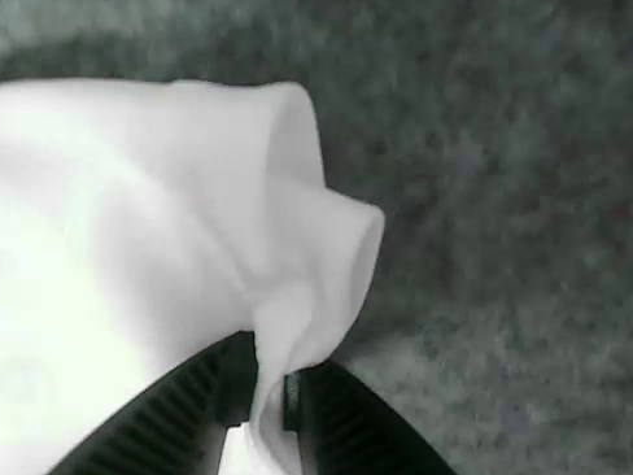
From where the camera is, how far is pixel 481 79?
0.319 feet

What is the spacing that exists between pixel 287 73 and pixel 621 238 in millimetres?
68

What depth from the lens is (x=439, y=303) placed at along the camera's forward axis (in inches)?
4.57

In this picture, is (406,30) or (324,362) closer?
(406,30)

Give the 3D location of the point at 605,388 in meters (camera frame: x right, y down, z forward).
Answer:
(0.061, 0.032, 0.124)

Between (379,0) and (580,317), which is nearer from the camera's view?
(379,0)

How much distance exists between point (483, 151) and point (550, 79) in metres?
0.015

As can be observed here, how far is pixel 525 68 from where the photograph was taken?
0.096 meters

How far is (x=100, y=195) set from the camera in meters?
0.101

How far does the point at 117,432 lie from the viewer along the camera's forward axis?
0.094m

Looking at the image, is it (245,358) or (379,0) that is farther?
(245,358)

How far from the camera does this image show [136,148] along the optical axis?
0.098m

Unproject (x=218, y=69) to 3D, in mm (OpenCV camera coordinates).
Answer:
(-16, -28, 97)

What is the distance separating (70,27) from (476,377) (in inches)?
3.98

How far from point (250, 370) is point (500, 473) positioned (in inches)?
2.54

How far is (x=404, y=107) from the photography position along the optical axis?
99mm

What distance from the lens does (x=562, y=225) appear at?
0.108 metres

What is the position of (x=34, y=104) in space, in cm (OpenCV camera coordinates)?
(-4.6, -2.1, 9.5)

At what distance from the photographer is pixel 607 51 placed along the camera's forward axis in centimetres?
9.5

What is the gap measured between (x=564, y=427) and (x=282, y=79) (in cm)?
9.6

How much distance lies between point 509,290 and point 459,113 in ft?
0.121
